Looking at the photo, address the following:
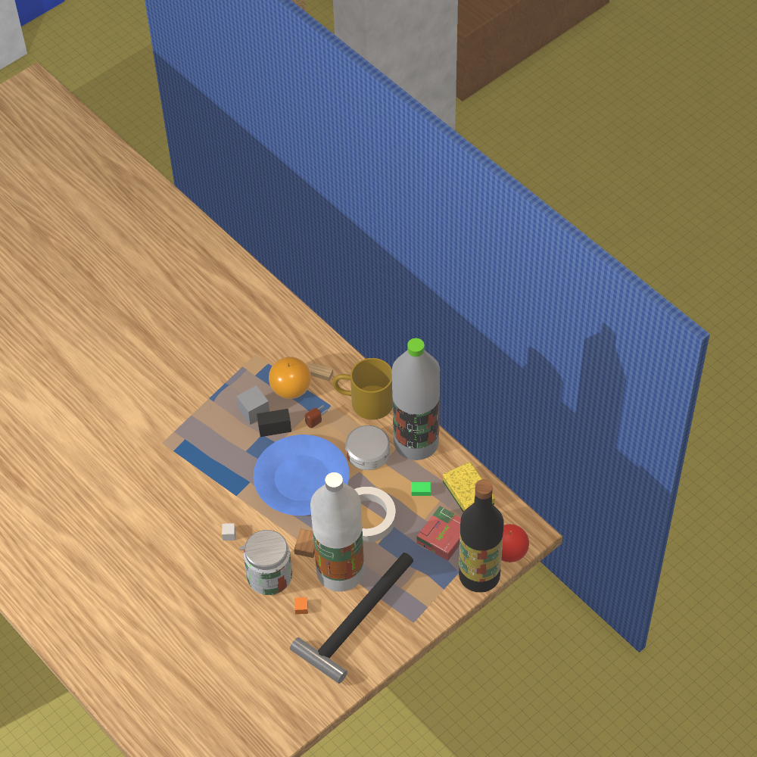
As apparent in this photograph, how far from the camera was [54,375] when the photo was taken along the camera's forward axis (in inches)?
147.25

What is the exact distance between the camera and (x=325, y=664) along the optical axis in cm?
332.9

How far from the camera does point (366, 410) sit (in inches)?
143.35

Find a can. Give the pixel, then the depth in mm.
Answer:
[368, 447], 3583 mm

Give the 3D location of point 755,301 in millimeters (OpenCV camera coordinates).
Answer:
(979, -199, 4892)

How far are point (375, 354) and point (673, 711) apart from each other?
1083 millimetres

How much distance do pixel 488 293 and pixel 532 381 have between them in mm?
219

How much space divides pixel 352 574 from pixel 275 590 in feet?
0.47

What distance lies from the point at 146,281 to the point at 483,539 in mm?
1006

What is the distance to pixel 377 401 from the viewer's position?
361.5 centimetres

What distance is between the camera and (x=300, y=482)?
11.737 feet

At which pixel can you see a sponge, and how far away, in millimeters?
(462,484), 3541 millimeters

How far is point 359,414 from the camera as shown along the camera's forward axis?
3.67 m

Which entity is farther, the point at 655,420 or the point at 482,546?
the point at 655,420

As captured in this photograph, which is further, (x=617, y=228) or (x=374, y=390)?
(x=617, y=228)

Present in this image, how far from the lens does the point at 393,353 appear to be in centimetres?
443.1

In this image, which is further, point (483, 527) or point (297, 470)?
point (297, 470)

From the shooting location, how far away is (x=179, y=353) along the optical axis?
376.6 centimetres

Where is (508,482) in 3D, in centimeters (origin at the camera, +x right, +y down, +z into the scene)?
(29.9, 23.9, 433.8)
